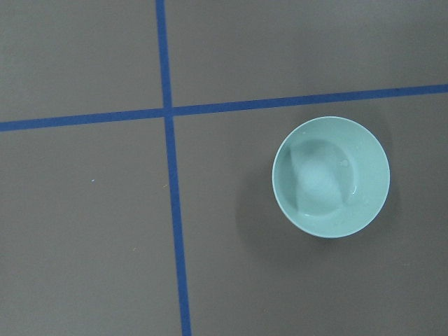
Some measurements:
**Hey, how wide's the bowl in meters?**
0.117

